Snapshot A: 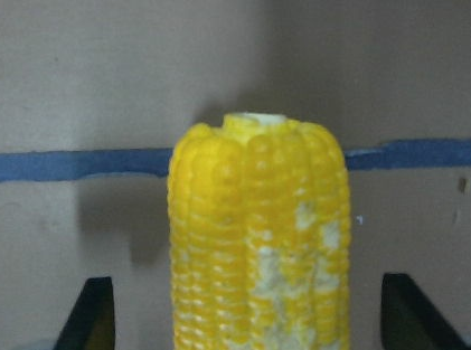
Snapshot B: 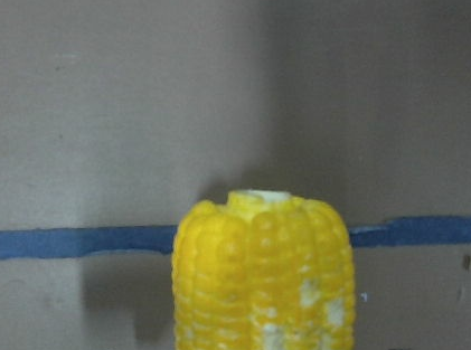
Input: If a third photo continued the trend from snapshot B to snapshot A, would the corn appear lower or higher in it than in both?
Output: Higher
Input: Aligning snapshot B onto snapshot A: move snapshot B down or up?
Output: Up
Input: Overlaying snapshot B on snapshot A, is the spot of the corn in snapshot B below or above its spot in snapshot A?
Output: Below
